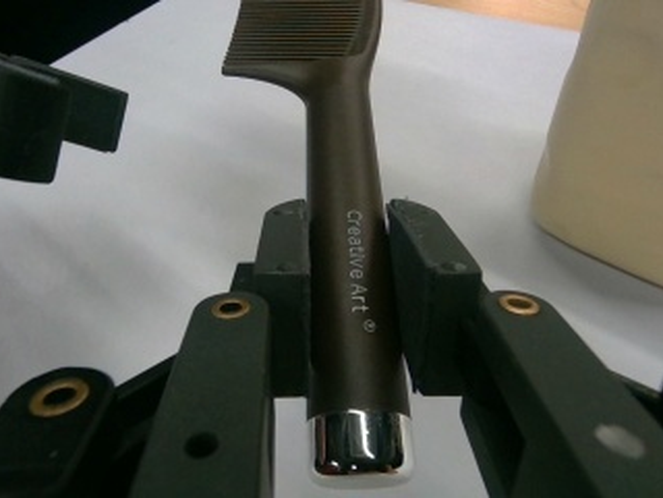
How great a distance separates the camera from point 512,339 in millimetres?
65

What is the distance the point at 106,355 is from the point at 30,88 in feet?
0.451

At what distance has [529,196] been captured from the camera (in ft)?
0.734

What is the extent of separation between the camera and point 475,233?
21.3 centimetres

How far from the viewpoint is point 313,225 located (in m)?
0.095

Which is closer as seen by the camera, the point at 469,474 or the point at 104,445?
the point at 104,445

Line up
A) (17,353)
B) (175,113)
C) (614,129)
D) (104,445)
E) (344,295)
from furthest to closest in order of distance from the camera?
(175,113)
(17,353)
(614,129)
(344,295)
(104,445)

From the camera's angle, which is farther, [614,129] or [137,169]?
[137,169]

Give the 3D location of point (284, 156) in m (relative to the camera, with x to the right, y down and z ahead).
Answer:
(-0.028, -0.054, 0.265)

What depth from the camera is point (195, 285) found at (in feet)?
0.702

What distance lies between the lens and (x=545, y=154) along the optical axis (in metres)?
0.183

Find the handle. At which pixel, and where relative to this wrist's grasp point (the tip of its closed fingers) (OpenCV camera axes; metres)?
[349,258], offset (-0.001, -0.005, -0.022)

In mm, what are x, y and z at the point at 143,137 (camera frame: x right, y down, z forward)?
(-126, -74, 296)

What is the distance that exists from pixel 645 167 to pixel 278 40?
4.84 inches

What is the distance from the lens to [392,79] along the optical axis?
0.990ft

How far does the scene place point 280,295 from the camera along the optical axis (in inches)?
3.03

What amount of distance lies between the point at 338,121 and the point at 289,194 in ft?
0.465

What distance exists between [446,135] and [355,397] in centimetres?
21.1
